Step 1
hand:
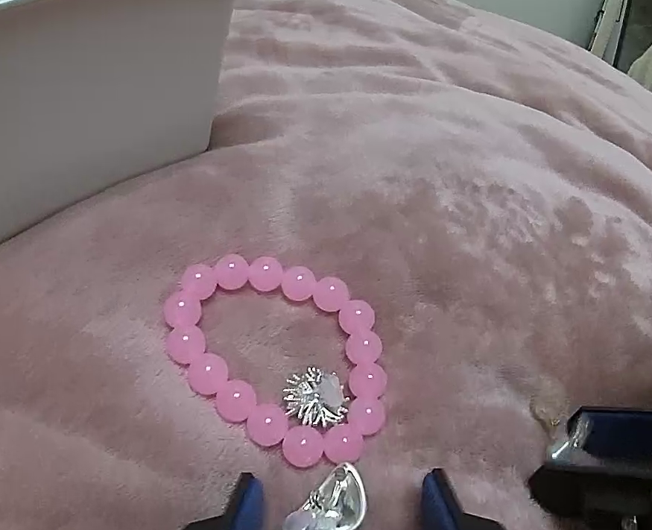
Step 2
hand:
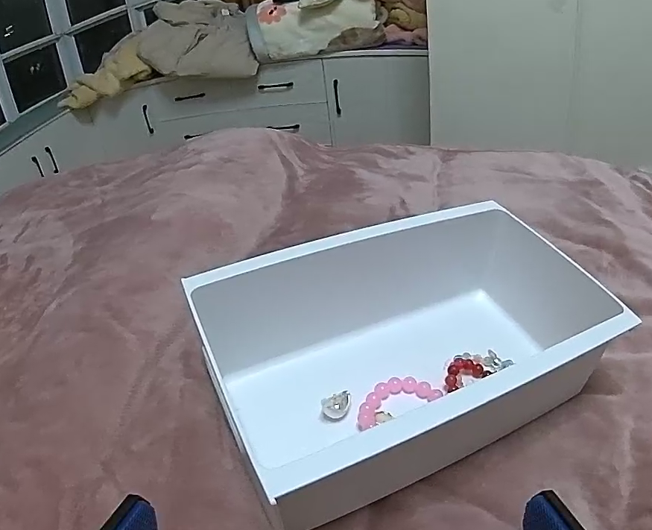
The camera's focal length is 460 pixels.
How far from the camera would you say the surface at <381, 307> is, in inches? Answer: About 15.8 inches.
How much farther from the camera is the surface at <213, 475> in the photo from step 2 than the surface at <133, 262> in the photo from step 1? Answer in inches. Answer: 5.4 inches.
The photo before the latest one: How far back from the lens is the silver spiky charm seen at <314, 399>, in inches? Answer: About 5.2 inches.
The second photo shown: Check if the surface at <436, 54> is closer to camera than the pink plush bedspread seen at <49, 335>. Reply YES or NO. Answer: NO.
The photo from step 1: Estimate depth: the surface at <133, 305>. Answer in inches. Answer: About 5.4 inches.
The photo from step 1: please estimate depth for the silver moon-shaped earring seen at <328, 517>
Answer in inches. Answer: About 4.1 inches.
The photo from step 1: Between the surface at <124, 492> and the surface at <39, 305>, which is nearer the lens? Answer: The surface at <124, 492>.
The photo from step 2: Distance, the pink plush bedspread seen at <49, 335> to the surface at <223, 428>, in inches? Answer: About 8.9 inches.
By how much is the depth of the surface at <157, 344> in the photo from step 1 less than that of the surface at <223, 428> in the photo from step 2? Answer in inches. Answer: 7.3 inches.
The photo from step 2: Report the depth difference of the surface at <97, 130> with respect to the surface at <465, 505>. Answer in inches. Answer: About 60.2 inches.
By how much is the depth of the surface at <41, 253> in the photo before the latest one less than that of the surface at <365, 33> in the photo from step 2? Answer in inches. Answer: 48.7 inches.
